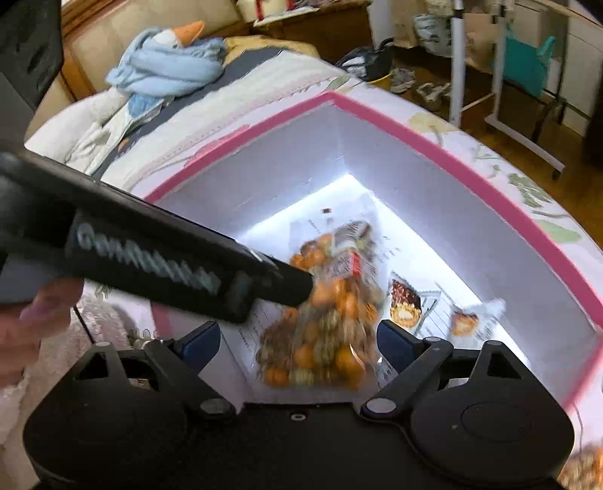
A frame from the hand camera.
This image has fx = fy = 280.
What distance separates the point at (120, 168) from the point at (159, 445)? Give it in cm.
68.1 cm

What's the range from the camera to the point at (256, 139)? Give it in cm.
23.3 cm

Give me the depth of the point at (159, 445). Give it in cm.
4.1 cm

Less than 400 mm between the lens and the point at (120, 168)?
No

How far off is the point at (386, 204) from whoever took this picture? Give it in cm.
27.5 cm

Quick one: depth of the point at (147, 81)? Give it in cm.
58.3 cm

